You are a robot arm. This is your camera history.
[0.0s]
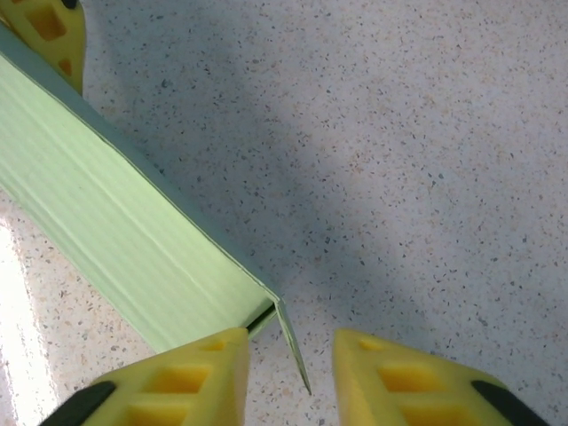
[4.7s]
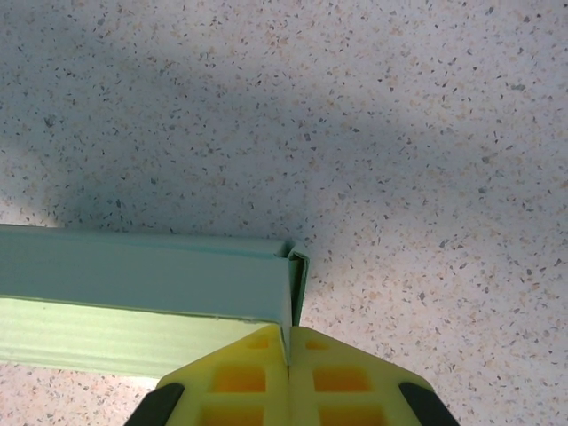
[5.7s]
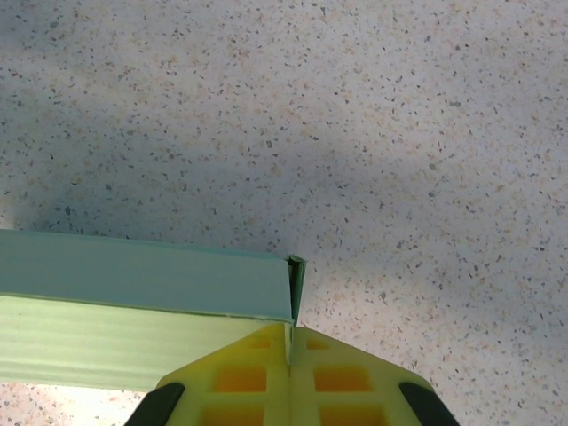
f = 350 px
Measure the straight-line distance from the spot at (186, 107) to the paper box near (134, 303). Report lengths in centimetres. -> Around 15.3 cm.
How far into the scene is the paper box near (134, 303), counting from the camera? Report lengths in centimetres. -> Its depth is about 8.7 cm.
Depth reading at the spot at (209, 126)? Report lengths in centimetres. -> I'd say 21.0 cm.
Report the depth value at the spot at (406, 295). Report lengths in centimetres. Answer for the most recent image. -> 20.2 cm.
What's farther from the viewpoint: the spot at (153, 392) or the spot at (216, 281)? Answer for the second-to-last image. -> The spot at (216, 281) is further away.
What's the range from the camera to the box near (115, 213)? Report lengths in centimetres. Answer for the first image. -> About 11.5 cm.
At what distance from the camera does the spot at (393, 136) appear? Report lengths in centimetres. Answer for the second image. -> It's roughly 19.9 cm from the lens.
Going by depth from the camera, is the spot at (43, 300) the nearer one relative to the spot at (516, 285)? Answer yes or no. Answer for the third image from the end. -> Yes.
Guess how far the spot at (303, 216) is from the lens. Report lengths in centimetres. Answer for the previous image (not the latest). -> Approximately 20.3 cm.
